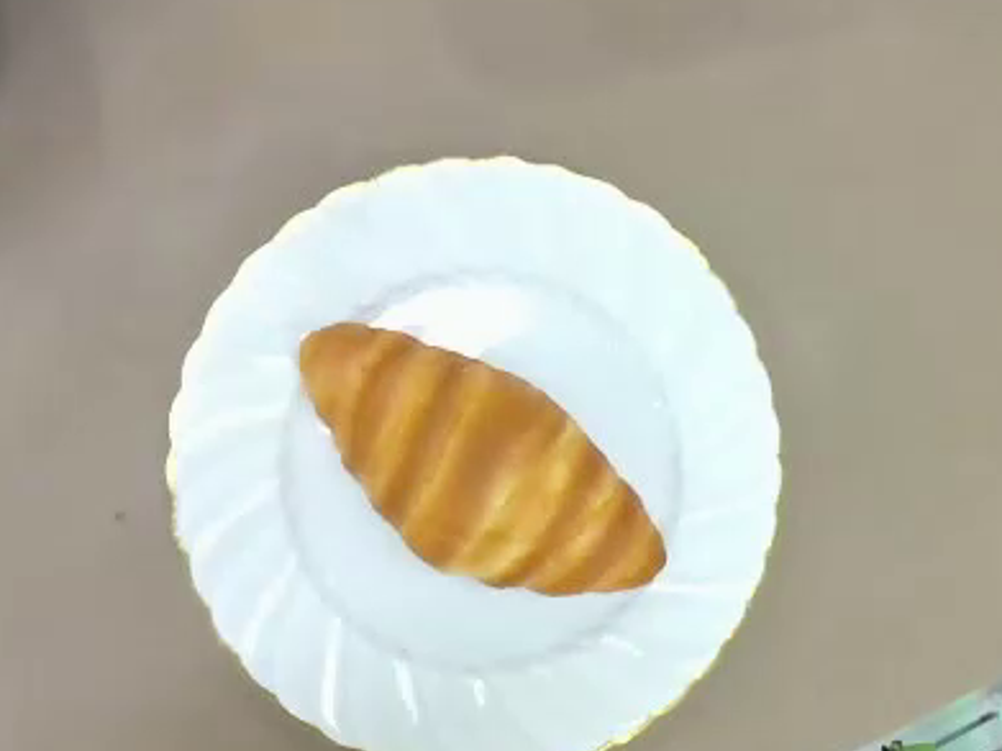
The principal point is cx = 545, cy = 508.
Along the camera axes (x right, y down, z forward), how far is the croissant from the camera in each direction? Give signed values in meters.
(-0.028, -0.018, 0.308)

